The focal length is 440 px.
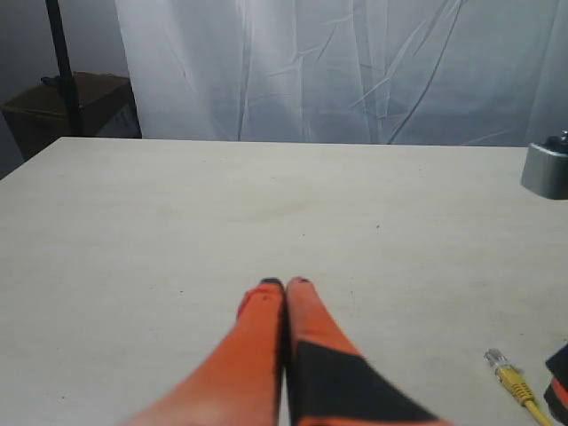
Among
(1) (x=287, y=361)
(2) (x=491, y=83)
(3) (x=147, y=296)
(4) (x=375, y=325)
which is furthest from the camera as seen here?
(2) (x=491, y=83)

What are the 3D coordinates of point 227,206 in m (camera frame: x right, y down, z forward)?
(-0.067, 0.016, 0.535)

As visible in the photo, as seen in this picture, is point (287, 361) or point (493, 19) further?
point (493, 19)

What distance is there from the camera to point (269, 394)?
67 millimetres

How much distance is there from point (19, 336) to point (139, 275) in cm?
10.7

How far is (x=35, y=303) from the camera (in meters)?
0.392

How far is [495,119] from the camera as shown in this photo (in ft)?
2.644

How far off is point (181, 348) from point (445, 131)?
0.661 metres

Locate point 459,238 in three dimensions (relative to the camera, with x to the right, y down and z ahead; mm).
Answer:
(191, 48, 474)

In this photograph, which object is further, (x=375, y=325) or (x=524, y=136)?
(x=524, y=136)

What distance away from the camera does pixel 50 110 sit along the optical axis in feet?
2.694

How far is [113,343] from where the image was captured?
0.353m

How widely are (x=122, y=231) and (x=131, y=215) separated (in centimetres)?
3.3

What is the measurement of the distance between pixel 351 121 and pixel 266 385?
79.3 cm

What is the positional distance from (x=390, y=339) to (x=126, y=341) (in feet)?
0.697

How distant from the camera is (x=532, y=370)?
32.9cm

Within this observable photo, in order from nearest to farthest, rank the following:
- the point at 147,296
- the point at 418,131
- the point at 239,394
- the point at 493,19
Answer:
the point at 239,394, the point at 147,296, the point at 493,19, the point at 418,131

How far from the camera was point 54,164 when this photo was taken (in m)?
0.639

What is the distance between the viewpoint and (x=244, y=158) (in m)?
0.653

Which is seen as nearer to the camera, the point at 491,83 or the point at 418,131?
the point at 491,83

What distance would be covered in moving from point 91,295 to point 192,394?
1.241 ft

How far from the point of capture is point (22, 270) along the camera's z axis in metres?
0.433

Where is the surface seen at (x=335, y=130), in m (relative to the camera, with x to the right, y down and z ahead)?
(0.103, -0.123, 0.842)
